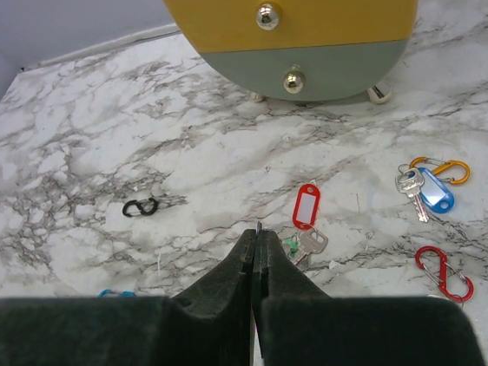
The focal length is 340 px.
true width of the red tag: 0.9in
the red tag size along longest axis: 1.9in
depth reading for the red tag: 13.3in
